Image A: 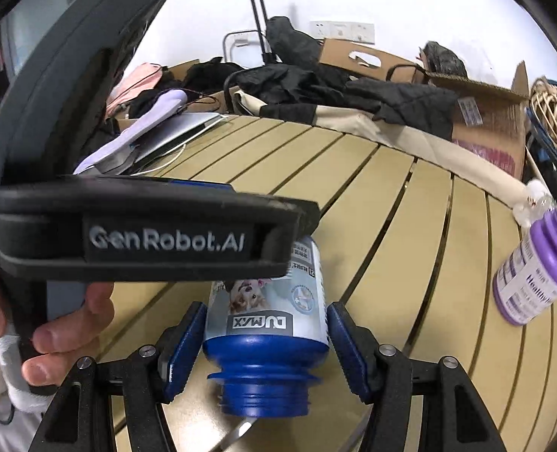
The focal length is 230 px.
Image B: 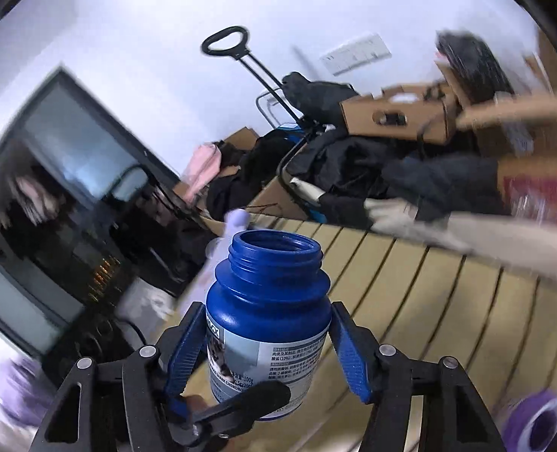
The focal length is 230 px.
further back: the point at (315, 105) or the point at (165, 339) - The point at (315, 105).
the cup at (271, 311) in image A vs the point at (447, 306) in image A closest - The cup at (271, 311) in image A.
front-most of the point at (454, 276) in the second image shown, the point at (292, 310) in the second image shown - The point at (292, 310) in the second image shown.
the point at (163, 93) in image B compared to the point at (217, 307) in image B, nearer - The point at (217, 307) in image B.
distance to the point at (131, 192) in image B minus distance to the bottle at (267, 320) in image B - 35.4 inches.
